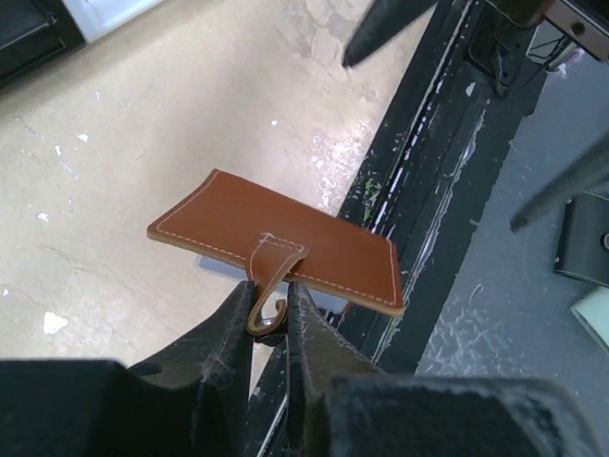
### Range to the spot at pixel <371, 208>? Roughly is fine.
17 in

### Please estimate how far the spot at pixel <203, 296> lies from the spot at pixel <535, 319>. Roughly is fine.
15 in

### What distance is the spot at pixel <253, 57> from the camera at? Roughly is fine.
15 in

